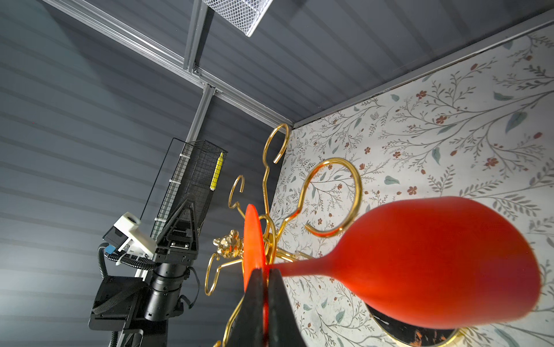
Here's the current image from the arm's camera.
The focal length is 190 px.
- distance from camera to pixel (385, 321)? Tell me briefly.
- Pixel (385, 321) sits about 315 mm away.
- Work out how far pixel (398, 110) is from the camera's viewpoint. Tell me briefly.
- Approximately 440 mm.
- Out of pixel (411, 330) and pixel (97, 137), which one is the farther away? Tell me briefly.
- It's pixel (97, 137).
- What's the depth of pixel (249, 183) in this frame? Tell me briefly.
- 818 mm from the camera.
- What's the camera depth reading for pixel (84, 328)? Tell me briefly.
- 559 mm, roughly.
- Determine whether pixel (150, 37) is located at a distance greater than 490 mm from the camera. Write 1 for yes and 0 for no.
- 1
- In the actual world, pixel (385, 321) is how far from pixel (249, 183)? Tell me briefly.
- Roughly 596 mm.
